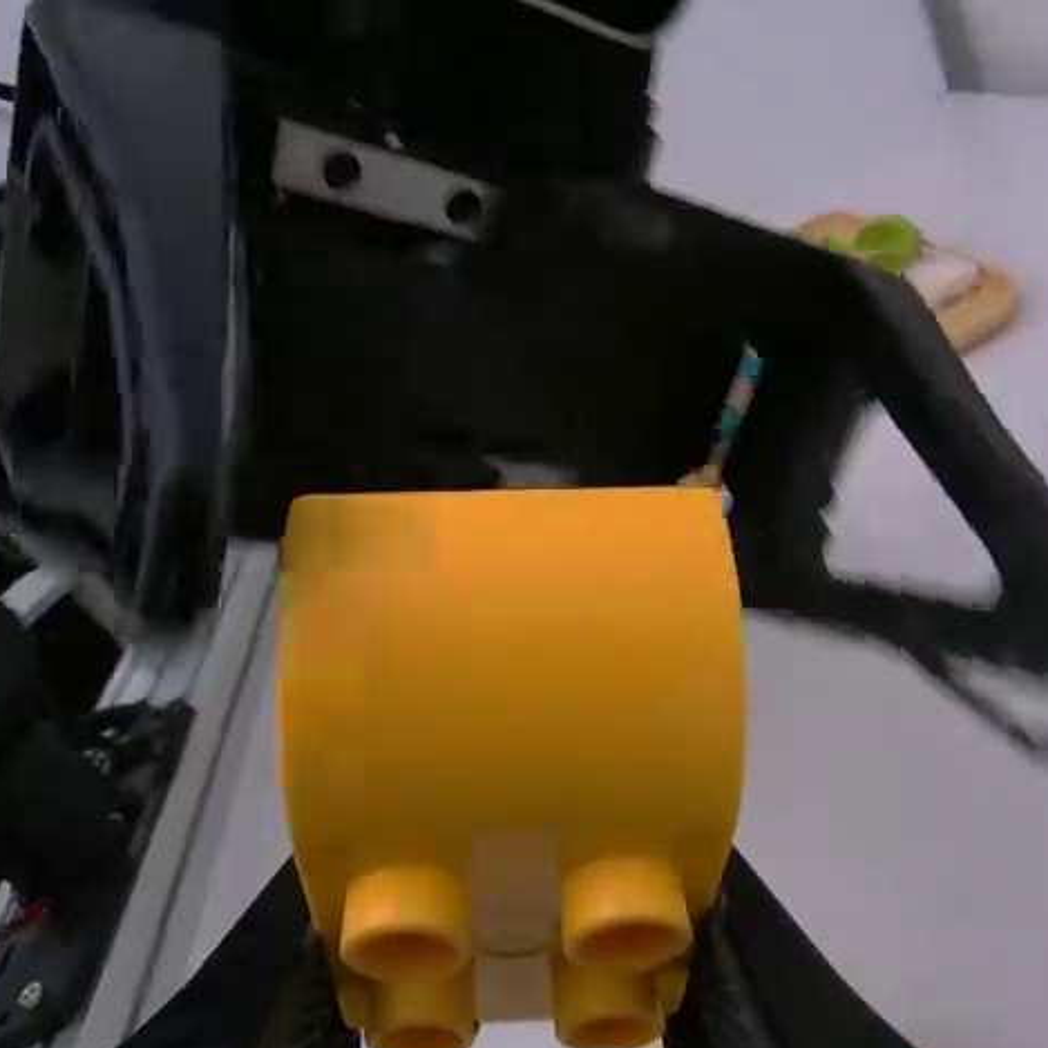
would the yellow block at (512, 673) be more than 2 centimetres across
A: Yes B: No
A
